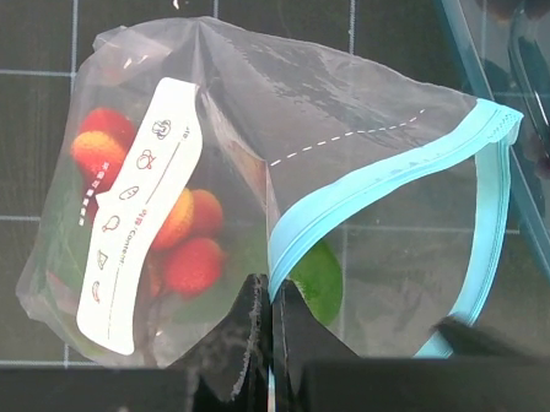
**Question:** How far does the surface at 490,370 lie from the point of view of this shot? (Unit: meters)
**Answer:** 0.033 meters

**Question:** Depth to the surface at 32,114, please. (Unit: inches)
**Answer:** 14.3 inches

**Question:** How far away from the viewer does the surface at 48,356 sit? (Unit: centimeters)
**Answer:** 35.7 centimeters

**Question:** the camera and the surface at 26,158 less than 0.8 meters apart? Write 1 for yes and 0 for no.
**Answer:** 1

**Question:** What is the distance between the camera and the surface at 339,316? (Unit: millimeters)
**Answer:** 367 millimeters

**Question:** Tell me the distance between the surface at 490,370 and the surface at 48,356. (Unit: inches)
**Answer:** 15.2 inches

